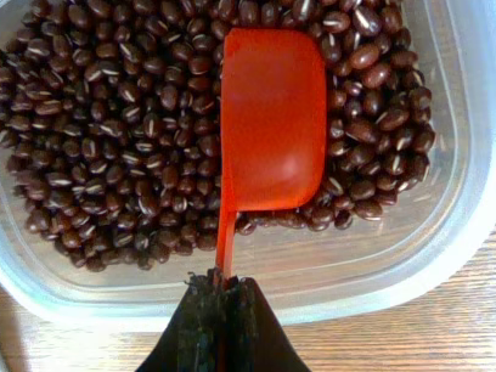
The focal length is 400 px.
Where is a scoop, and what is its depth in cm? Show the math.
Position in the image: (274, 84)
Opposite edges: (223, 153), (324, 156)
Size in pixels = sqrt((324 - 223)^2 + (156 - 153)^2) = 101 px
Real size ≈ 2.8 cm
Distance from the camera = focal length * real size / size in pixels = 400 * 2.8 / 101 = 11.1 cm
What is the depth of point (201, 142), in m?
0.127
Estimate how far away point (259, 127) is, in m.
0.107
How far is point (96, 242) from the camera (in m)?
0.139
